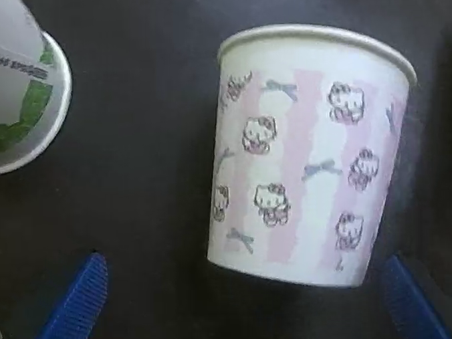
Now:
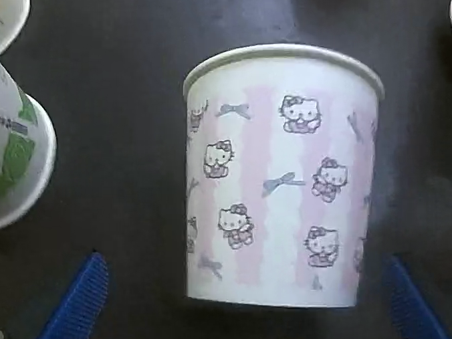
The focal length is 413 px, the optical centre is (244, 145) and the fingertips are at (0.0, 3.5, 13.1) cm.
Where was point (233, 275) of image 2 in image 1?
[264, 250]
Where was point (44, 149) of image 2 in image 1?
[60, 91]
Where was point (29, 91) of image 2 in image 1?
[47, 30]
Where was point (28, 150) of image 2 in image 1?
[46, 94]
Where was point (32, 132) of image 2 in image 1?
[51, 76]
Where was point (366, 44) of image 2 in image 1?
[391, 20]
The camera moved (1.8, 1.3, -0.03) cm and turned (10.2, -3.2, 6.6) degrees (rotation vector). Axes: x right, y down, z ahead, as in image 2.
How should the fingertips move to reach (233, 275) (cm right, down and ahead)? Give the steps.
Same point in image 1: (264, 250)
Lens distortion: small
Without the rotation = (264, 250) rotated by (-10.2, 3.2, -6.6) degrees = (306, 329)
Parallax in x = 306 − 233 = 73 px
Pixels from centre = 306 − 244 = 62 px
Depth = (focal length × move right − pixels from centre × move ahead) ÷ parallax = (413 × 1.8 − 62 × (-0.03)) ÷ 73 = (743.4 − (-1.86)) ÷ 73 = 745.26 ÷ 73 = 10.2 cm
Right of the camera = (x − centre x) × depth ÷ focal length = (233 − 244) × 10.2 ÷ 413 = -0.3 cm
Down from the camera = (y − centre y) × depth ÷ focal length = (275 − 145) × 10.2 ÷ 413 = 3.2 cm
Offset = (right, down, depth) − fingertips = (-0.3, 3.2, 10.2) − (0.0, 3.5, 13.1) = (-0.3, -0.3, -2.9) cm
Is that point where the fingertips would close? maybe
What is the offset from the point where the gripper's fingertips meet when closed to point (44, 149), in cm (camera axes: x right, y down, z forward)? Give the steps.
Same point in image 1: (60, 91)
Lens distortion: too large to triangulate
Depth ≈ 15.8 cm
Right of the camera ≈ -8.3 cm
Down from the camera ≈ 0.2 cm
Offset = (right, down, depth) − fingertips = (-8.3, 0.2, 15.8) − (0.0, 3.5, 13.1) = (-8.3, -3.3, 2.7) cm
Is that point where the fingertips would close? no
